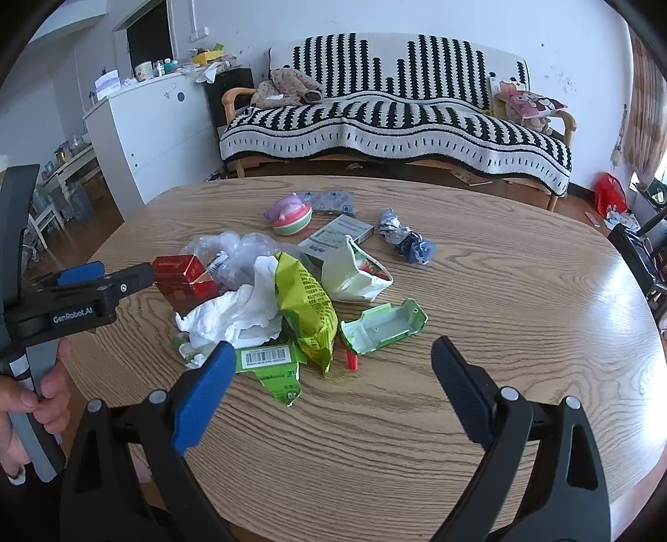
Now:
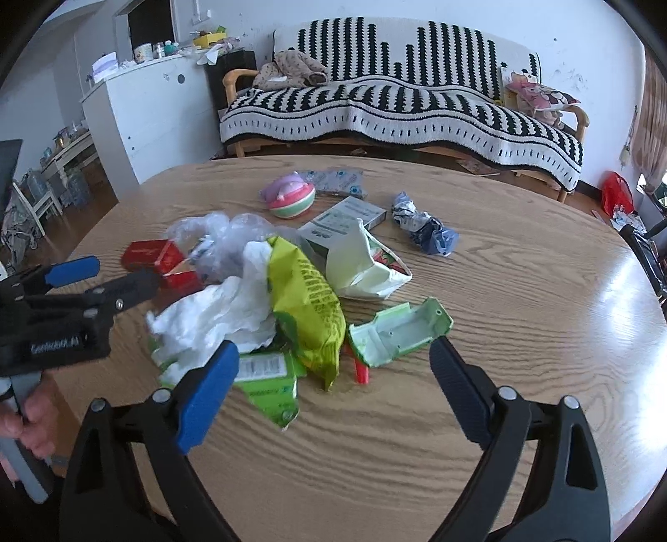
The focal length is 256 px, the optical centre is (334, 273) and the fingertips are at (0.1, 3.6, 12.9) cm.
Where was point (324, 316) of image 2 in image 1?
[319, 311]
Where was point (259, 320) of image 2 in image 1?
[268, 319]
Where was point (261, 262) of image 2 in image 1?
[269, 273]
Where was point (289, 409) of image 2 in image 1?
[293, 390]
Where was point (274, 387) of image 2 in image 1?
[280, 372]
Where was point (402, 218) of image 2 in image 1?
[387, 233]
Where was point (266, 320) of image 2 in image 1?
[274, 319]
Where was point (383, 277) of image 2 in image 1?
[367, 282]
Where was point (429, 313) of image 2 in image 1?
[408, 311]
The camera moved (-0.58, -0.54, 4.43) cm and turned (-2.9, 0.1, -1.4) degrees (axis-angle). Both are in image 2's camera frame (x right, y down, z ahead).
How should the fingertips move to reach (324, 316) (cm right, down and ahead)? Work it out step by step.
Match in image 1: (319, 311)
Lens distortion: small
With the camera's turn undone = (319, 311) rotated by (2.9, -0.1, 1.4) degrees = (318, 297)
Disparity in y = 297 - 316 = -19 px
Pixels from centre = 297 - 273 = 24 px
Depth = (focal length · move down - pixels from centre · move ahead) / disparity = (256 · (-0.54) - 24 · 4.43) / (-19) = (-138.24 - 106.32) / (-19) = -244.56 / (-19) = 12.9 cm
Right of the camera = (x - centre x) · depth / focal length = (324 - 334) · 12.9 / 256 = -0.5 cm
Down from the camera = (y - centre y) · depth / focal length = (316 - 273) · 12.9 / 256 = 2.2 cm
From the fingertips = (right, down, depth) - fingertips = (-0.5, 2.2, 12.9) - (0.1, 3.6, 12.9) = (-0.6, -1.4, 0.0) cm
If I closed now, would that point be between the fingertips? maybe
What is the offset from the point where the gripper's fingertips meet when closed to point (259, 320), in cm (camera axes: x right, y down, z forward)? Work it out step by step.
Match in image 1: (268, 319)
Lens distortion: small
With the camera's turn undone = (268, 319) rotated by (2.9, -0.1, 1.4) degrees = (267, 304)
Disparity in y = 304 - 320 = -16 px
Pixels from centre = 304 - 273 = 31 px
Depth = (focal length · move down - pixels from centre · move ahead) / disparity = (256 · (-0.54) - 31 · 4.43) / (-16) = (-138.24 - 137.33) / (-16) = -275.57 / (-16) = 17.2 cm
Right of the camera ≈ -5.3 cm
Down from the camera ≈ 3.3 cm
From the fingertips = (right, down, depth) - fingertips = (-5.3, 3.3, 17.2) - (0.1, 3.6, 12.9) = (-5.4, -0.3, 4.3) cm
If I closed now, would that point be between the fingertips? no
